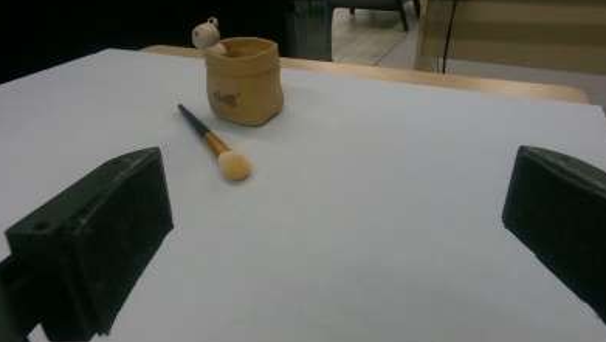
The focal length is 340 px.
### What depth would a depth sensor at the camera report for the spot at pixel (304, 310)? Report lengths in centimeters.
18.9 cm

### Who's farther from the camera here, the spot at pixel (144, 36) or the spot at pixel (352, 160)?
the spot at pixel (144, 36)

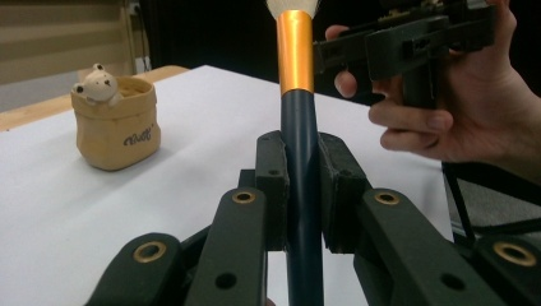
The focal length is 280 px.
### What depth would a depth sensor at the camera report for the spot at pixel (481, 137)? Report lengths in centimeters.
22.8 cm

### Who's farther from the camera here, the spot at pixel (24, 193) or the spot at pixel (41, 139)?
the spot at pixel (41, 139)

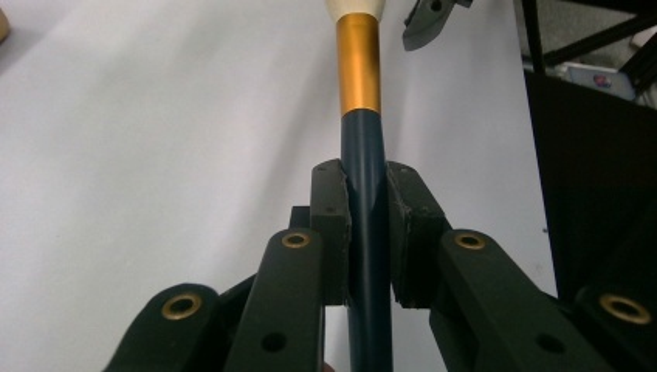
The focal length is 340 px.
### What depth would a depth sensor at the camera report for the spot at pixel (595, 30)? Report lengths in centimeters.
159.0 cm

### Who's farther from the camera here, the spot at pixel (203, 310) or the spot at pixel (84, 248)?
the spot at pixel (84, 248)

